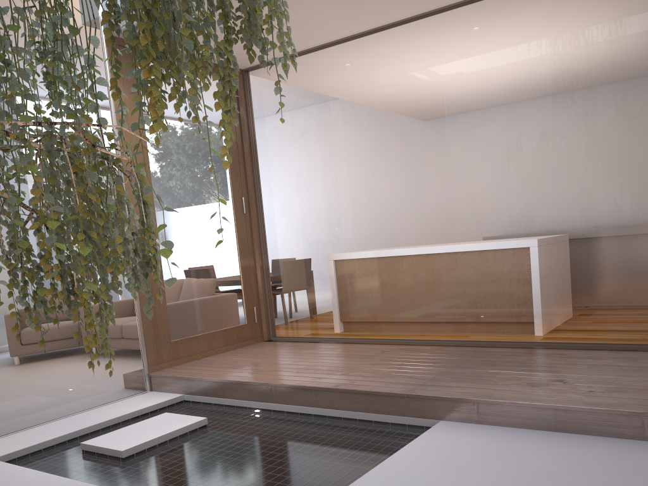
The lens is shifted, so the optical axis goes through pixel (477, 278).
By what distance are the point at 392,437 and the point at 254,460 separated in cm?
68

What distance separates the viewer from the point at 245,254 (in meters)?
4.78

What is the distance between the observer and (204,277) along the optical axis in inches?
174

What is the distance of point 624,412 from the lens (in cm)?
238

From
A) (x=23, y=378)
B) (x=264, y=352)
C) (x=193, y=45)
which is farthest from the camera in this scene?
(x=264, y=352)

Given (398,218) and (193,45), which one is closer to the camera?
(193,45)

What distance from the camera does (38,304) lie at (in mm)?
1704

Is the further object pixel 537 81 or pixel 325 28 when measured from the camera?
pixel 325 28

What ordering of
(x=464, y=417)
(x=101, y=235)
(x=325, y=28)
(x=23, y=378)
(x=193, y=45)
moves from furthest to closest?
(x=325, y=28)
(x=23, y=378)
(x=464, y=417)
(x=101, y=235)
(x=193, y=45)

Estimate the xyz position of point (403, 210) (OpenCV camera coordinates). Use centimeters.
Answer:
(-56, -54, 416)

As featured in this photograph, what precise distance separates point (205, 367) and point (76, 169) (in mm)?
2947

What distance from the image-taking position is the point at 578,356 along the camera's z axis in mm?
3394

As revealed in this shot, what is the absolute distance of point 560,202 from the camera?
11.8 ft

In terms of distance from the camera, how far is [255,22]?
4.41ft

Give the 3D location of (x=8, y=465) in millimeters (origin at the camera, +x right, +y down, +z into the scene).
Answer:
(-2377, 960, 2739)

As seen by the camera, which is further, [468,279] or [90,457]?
[468,279]

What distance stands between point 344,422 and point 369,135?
7.47ft

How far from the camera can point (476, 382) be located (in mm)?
3015

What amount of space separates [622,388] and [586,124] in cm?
173

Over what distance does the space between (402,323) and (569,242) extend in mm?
1521

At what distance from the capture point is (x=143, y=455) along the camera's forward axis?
284 cm

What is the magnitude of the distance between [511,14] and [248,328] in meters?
3.39

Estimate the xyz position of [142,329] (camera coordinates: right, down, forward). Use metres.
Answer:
(-2.45, 0.37, 3.95)
